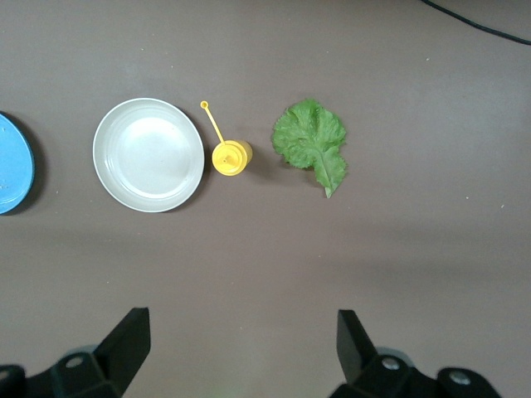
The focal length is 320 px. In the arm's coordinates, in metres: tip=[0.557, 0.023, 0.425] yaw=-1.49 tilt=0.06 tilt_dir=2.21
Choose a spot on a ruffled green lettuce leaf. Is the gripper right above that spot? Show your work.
Ruffled green lettuce leaf: at (312, 143)
Spot straight below the gripper: (272, 197)
Error right in the picture ≈ 0.071 m
Error up in the picture ≈ 0.095 m
Picture right, in the arm's axes = (cos(yaw), sin(yaw)) = (cos(-1.49), sin(-1.49)) = (0.081, -0.997)
Picture up, in the arm's axes = (-sin(yaw), cos(yaw)) = (0.997, 0.081)
Move = error right × picture right + error up × picture up = 0.071 × (0.081, -0.997) + 0.095 × (0.997, 0.081) = (0.100, -0.063) m
Target = tip + move = (0.557, 0.023) + (0.100, -0.063) = (0.657, -0.040) m
Distance to move = √(0.100² + (-0.063)²) = 0.118 m
Lined up (within 0.02 m)? 0.118 ≥ 0.02, so no
